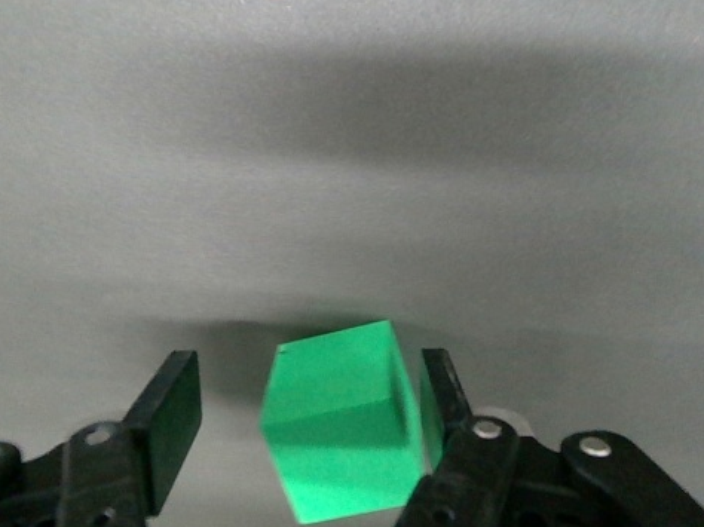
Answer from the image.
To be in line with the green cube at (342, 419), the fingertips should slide 0.9 centimeters right.
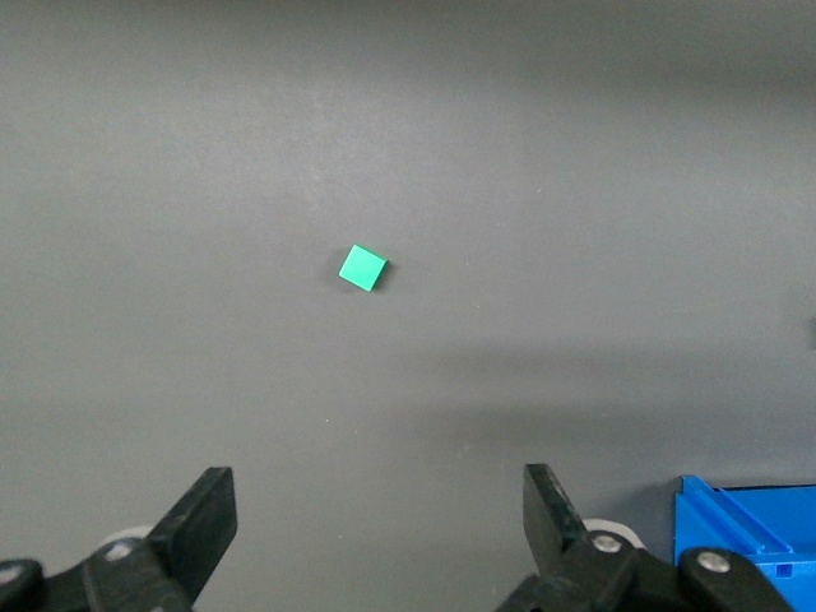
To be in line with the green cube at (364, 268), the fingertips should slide 3.9 centimeters left.
